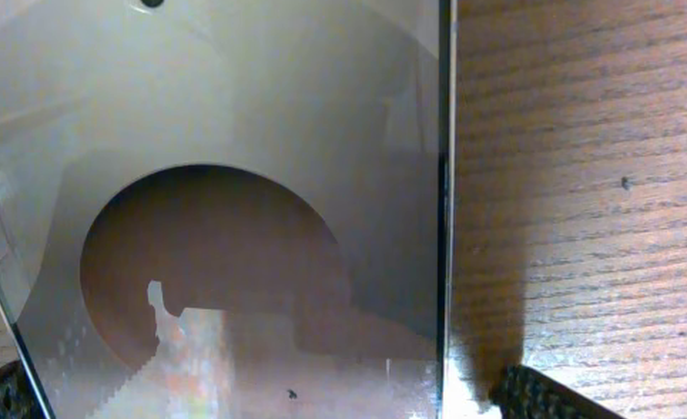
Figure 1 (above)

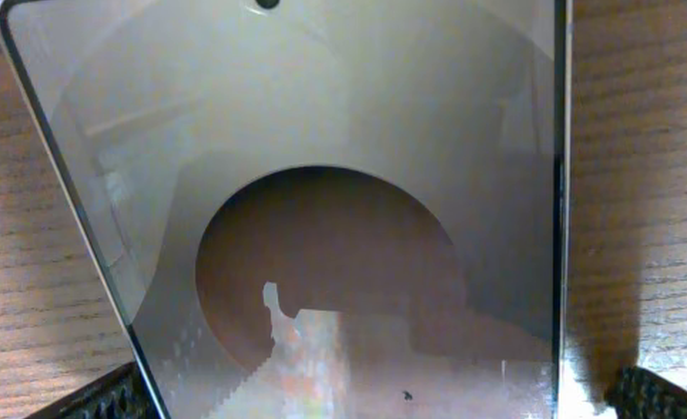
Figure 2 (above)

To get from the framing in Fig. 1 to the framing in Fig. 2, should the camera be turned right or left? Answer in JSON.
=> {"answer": "left"}
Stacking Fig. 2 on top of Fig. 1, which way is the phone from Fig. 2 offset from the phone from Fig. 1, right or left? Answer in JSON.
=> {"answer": "right"}
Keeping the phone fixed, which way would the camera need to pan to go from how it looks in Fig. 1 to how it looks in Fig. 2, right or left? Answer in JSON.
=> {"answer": "left"}
